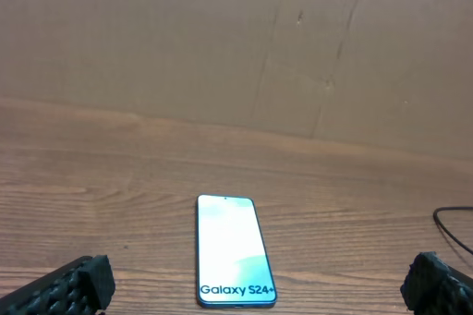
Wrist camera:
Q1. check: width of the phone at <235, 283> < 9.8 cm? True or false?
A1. True

